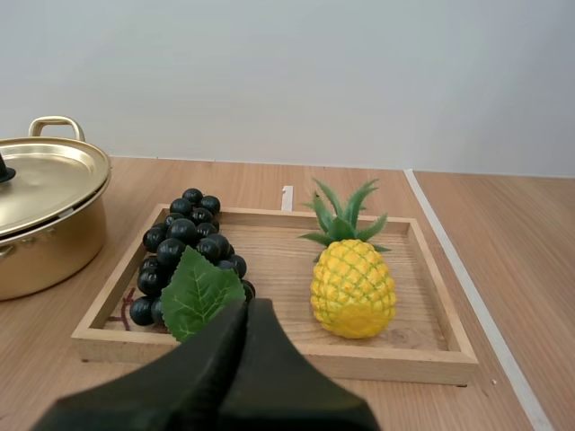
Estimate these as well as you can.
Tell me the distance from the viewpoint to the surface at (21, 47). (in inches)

about 16.1 in

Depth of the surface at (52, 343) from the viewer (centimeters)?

about 24.6 cm

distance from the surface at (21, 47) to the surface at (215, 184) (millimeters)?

about 278 mm

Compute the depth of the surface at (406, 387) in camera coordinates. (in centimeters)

about 22.8 cm

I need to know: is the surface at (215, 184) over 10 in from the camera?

yes

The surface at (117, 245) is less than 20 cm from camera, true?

no

